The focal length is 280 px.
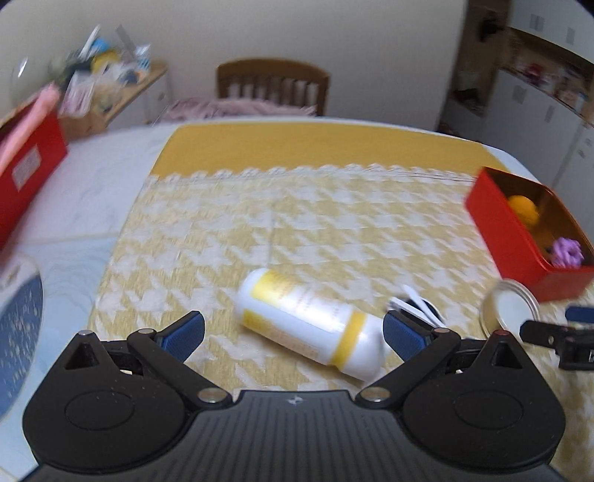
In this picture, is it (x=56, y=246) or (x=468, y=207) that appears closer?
(x=56, y=246)

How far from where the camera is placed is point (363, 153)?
41.0 centimetres

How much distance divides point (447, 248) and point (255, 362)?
0.239 m

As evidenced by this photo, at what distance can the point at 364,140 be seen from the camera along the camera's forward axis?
1.454ft

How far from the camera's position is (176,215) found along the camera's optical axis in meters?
0.290

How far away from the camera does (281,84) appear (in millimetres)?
951

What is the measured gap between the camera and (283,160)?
37.8cm

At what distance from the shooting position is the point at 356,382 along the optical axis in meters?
0.184

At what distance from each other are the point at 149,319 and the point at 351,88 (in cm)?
120.7

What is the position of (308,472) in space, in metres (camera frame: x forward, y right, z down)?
(0.037, 0.003, 0.040)

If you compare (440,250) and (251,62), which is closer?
(440,250)

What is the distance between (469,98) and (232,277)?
128.58 inches

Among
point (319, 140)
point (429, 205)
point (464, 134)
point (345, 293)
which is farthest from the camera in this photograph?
point (464, 134)

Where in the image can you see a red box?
(26, 167)

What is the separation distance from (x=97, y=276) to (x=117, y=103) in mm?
563

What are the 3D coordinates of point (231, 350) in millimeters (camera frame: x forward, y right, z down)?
(195, -47, 78)

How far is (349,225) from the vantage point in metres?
0.296

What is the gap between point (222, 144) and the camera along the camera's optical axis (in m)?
0.405
